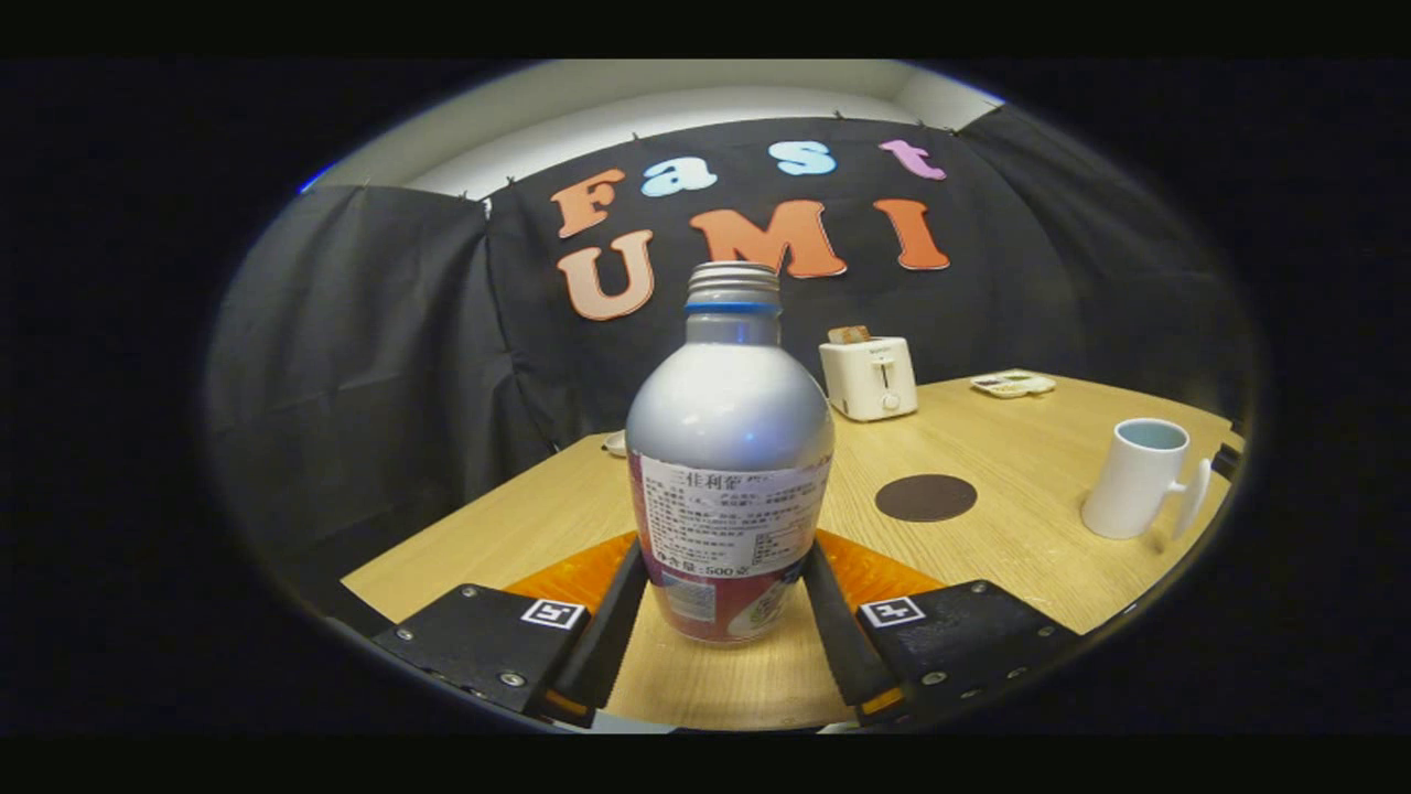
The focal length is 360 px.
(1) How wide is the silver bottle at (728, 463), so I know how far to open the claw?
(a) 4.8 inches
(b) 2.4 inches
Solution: (b)
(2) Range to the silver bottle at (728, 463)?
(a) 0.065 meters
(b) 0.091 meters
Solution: (b)
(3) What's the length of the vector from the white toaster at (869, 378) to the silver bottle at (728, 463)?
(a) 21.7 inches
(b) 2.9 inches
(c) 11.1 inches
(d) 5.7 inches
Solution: (a)
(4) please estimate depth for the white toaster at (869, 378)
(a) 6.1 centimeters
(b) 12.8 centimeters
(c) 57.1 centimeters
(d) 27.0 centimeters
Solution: (c)
